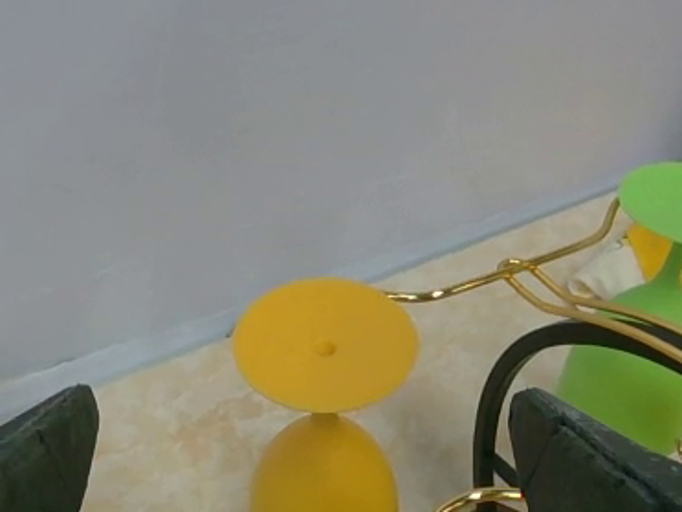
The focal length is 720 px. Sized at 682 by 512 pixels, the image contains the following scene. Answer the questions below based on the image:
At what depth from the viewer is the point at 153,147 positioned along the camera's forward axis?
539mm

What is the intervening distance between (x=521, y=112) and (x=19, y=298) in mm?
491

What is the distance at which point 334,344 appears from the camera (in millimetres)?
286

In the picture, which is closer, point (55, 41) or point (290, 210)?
point (55, 41)

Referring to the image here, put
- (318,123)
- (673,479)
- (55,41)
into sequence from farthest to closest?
1. (318,123)
2. (55,41)
3. (673,479)

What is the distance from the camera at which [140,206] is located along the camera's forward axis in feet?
1.84

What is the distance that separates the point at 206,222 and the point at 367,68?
0.599ft

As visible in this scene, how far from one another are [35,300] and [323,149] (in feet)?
0.88

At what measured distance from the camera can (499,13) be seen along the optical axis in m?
0.63

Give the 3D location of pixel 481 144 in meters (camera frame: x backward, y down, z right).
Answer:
(-0.715, -0.107, 0.135)

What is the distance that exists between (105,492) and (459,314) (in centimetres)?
34.8

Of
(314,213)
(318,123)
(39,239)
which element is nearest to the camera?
(39,239)

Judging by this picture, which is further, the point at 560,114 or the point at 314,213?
the point at 560,114

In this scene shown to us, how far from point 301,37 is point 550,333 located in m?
0.32

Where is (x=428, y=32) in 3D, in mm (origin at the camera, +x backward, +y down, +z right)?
(-607, -182, 70)

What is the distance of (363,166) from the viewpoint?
2.150ft

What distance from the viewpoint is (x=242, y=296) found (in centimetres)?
67.2

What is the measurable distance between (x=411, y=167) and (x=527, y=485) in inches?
22.24

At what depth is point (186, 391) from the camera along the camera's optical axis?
1.949 ft

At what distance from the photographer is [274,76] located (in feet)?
1.82

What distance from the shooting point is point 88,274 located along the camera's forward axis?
572mm

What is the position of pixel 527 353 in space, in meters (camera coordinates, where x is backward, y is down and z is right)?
(-0.351, 0.048, 0.090)

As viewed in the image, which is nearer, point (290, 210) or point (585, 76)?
point (290, 210)
